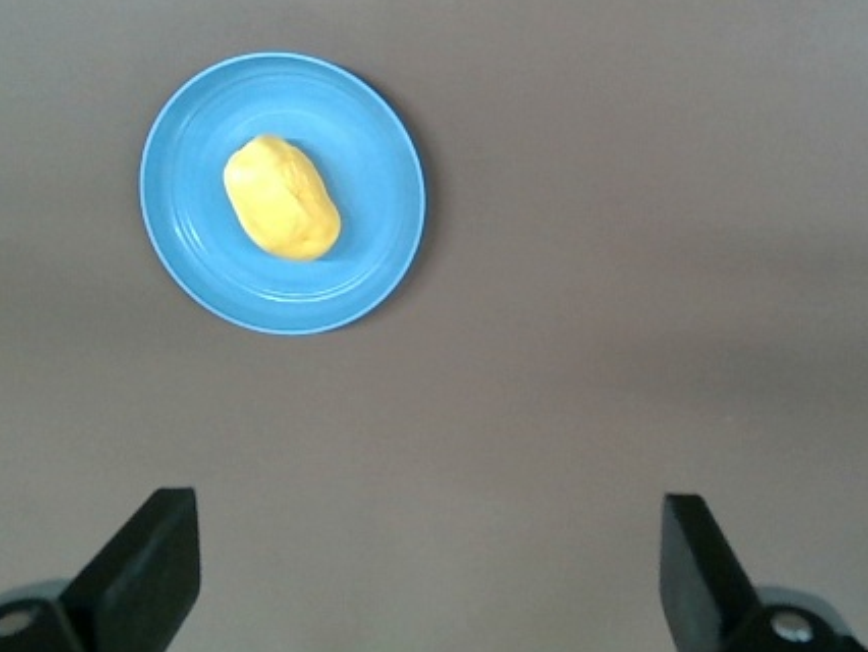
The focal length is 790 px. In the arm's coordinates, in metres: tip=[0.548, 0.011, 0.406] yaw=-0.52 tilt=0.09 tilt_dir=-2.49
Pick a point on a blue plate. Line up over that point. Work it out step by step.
Blue plate: at (375, 168)
Spot straight below the gripper: (488, 195)
Offset right in the picture ≈ -0.078 m
Offset up in the picture ≈ 0.022 m
Picture right, in the arm's axes = (cos(yaw), sin(yaw)) = (cos(-0.52), sin(-0.52)) = (0.868, -0.497)
Picture up, in the arm's axes = (-sin(yaw), cos(yaw)) = (0.497, 0.868)
Move = offset right × picture right + offset up × picture up = -0.078 × (0.868, -0.497) + 0.022 × (0.497, 0.868) = (-0.057, 0.058) m
Target = tip + move = (0.548, 0.011) + (-0.057, 0.058) = (0.491, 0.069) m
Length of the move = √((-0.057)² + 0.058²) = 0.081 m
Lined up to begin with (within 0.02 m)? 0.081 ≥ 0.02, so no
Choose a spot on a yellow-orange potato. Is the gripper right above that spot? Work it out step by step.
Yellow-orange potato: at (282, 196)
Spot straight below the gripper: (488, 195)
Offset right in the picture ≈ -0.133 m
Offset up in the picture ≈ 0.009 m
Picture right, in the arm's axes = (cos(yaw), sin(yaw)) = (cos(-0.52), sin(-0.52)) = (0.868, -0.497)
Picture up, in the arm's axes = (-sin(yaw), cos(yaw)) = (0.497, 0.868)
Move = offset right × picture right + offset up × picture up = -0.133 × (0.868, -0.497) + 0.009 × (0.497, 0.868) = (-0.111, 0.074) m
Target = tip + move = (0.548, 0.011) + (-0.111, 0.074) = (0.437, 0.085) m
Length of the move = √((-0.111)² + 0.074²) = 0.133 m
Lined up (within 0.02 m)? 0.133 ≥ 0.02, so no
